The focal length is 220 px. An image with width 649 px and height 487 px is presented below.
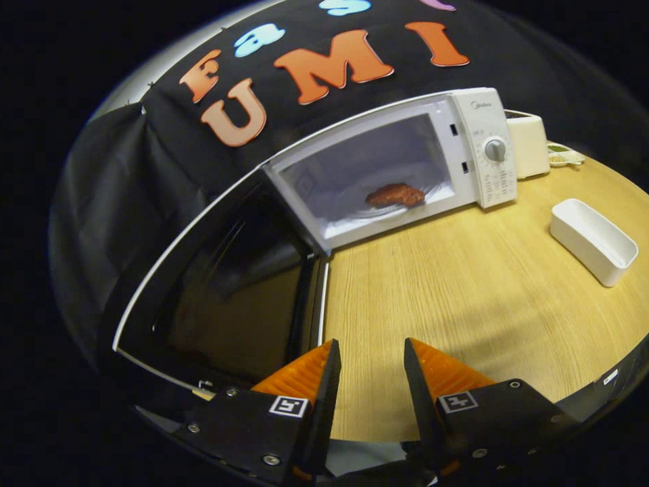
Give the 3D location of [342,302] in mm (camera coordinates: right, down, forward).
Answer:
(27, 108, 344)

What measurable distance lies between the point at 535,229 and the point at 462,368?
12.26 inches

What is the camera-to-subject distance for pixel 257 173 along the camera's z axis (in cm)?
33.9

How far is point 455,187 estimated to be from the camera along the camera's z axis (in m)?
0.312

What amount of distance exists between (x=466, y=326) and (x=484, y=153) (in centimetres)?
27.7

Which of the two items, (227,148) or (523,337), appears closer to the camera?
(523,337)

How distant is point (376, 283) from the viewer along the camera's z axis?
0.335 metres

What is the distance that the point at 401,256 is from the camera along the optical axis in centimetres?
34.9

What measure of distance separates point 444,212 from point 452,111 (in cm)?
21.4

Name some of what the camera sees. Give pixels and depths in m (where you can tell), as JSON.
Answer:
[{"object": "white tray", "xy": [593, 241]}, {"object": "wooden table", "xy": [468, 297], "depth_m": 0.227}, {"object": "open microwave door", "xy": [225, 283]}, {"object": "food", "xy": [395, 195]}]

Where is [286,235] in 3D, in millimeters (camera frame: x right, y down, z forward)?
(-65, -15, 378)

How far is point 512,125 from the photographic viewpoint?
9.12 inches

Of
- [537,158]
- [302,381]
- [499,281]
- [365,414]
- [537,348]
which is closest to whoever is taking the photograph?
[302,381]

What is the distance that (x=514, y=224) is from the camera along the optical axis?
25.8 centimetres

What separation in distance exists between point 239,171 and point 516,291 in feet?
3.404

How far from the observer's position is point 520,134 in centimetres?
23.6

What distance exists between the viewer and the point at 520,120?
0.217 m

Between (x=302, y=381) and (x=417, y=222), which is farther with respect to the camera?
(x=417, y=222)
